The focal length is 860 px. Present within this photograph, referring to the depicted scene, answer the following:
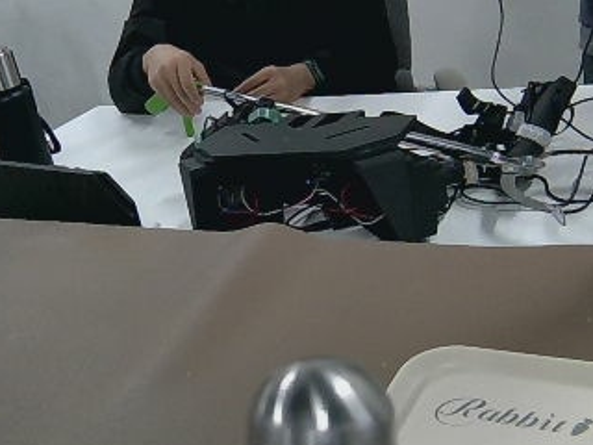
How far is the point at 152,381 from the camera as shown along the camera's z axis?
608 millimetres

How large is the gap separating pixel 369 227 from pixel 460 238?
0.350 ft

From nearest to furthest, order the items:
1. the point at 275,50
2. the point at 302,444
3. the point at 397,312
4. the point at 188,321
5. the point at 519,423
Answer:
1. the point at 302,444
2. the point at 519,423
3. the point at 397,312
4. the point at 188,321
5. the point at 275,50

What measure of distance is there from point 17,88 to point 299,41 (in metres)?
0.663

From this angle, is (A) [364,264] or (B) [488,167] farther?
(B) [488,167]

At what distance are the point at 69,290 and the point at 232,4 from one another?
43.43 inches

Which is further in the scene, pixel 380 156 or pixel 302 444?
pixel 380 156

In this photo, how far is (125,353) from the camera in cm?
65.0

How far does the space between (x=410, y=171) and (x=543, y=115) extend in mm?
226

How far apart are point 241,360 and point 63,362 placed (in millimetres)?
149

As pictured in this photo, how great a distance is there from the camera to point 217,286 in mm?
719

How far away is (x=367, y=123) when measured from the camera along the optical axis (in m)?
0.973

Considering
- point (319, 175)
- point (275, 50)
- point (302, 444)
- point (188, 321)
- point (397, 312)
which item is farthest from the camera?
point (275, 50)

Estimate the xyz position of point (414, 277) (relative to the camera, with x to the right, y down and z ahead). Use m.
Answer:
(0.091, 0.043, 0.674)

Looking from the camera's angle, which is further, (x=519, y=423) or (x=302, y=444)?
(x=519, y=423)

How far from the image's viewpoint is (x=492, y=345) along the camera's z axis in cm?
57.1

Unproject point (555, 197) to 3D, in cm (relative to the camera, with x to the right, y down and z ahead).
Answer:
(29.6, -2.9, 100.4)

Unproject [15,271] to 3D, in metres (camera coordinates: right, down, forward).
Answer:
(-0.275, 0.048, 0.827)

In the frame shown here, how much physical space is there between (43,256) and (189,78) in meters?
0.615

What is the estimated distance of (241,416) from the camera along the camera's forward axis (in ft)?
1.806

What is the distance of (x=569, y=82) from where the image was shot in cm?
102.9

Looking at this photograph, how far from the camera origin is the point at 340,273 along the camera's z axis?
70.0cm

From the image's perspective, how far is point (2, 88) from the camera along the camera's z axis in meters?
1.215
